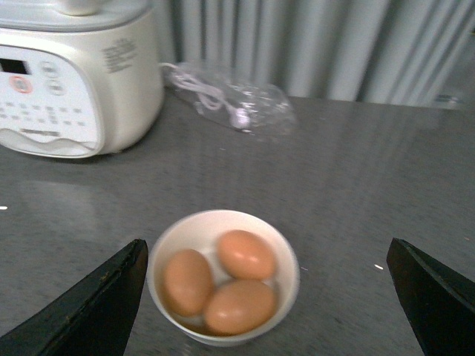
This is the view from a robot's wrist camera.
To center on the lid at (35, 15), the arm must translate left.
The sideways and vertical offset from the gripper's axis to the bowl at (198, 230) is 0.045 meters left and 0.107 meters down.
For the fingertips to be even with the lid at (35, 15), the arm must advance 0.262 meters.
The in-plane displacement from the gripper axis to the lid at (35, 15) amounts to 0.213 meters left and 0.067 meters up.
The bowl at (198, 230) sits 0.181 meters from the gripper's fingertips.
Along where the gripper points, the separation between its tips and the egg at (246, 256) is 0.111 meters.
